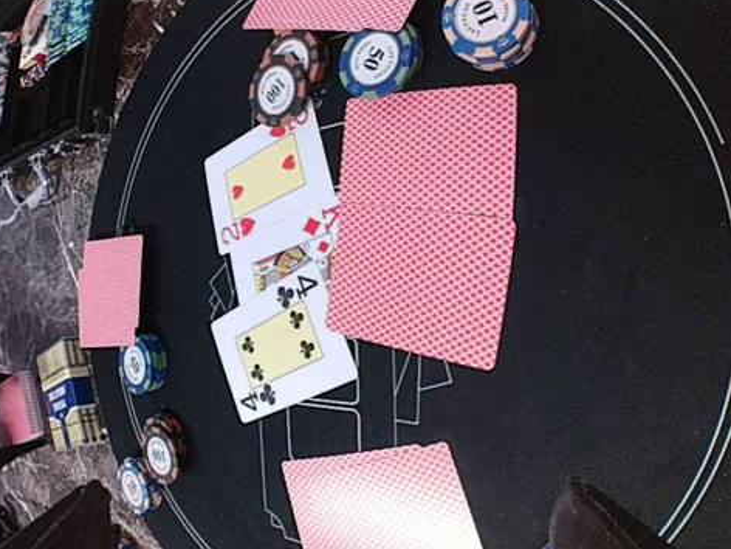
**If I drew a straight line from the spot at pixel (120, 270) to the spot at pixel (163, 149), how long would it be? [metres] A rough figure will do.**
0.09 metres

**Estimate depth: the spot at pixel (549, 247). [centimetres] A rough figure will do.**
20 centimetres

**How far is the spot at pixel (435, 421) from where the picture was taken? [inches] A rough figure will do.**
9 inches

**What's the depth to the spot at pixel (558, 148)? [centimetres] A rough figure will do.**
20 centimetres

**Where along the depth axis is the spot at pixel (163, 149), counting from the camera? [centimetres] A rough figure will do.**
34 centimetres

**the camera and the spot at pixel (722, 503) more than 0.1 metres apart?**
yes

